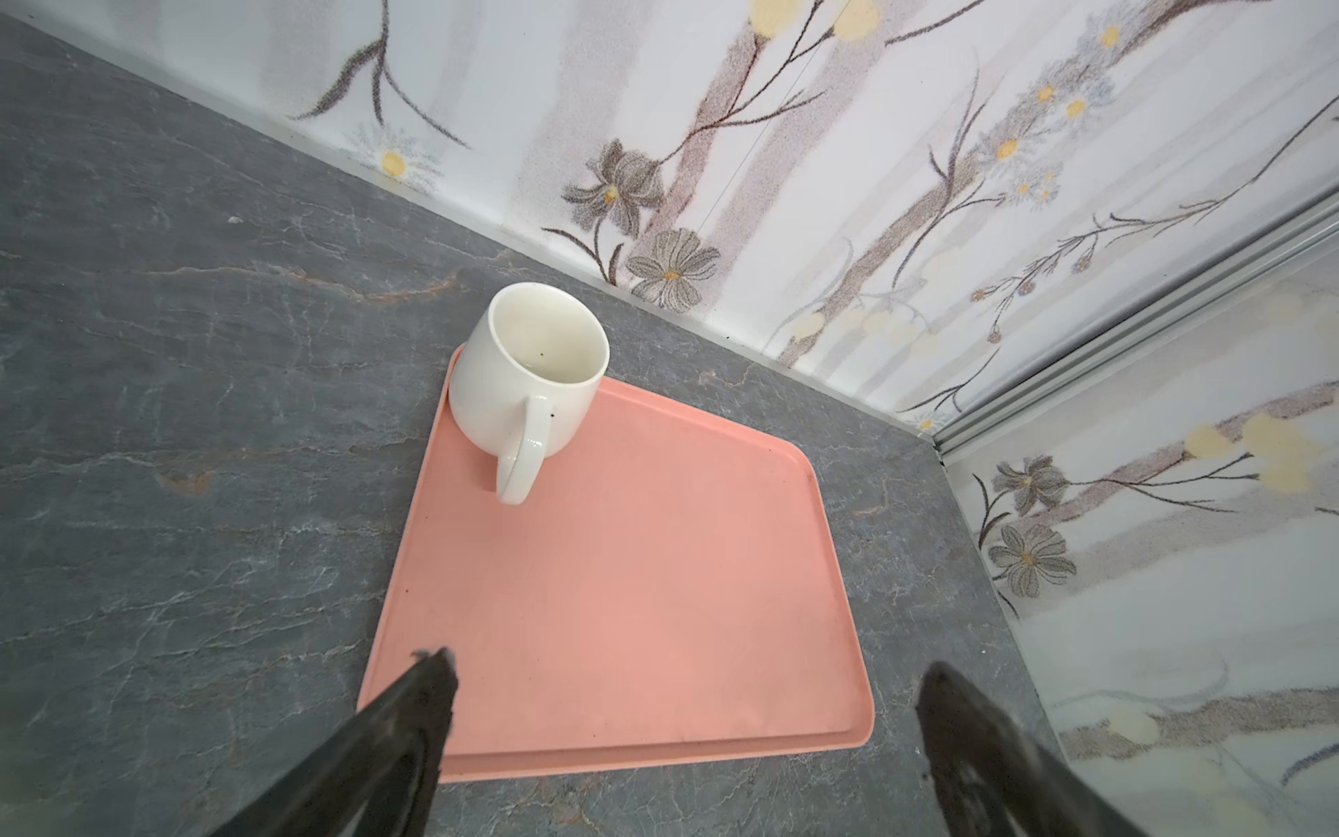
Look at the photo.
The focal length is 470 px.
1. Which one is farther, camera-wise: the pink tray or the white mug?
the pink tray
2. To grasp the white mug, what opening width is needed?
about 8.6 cm
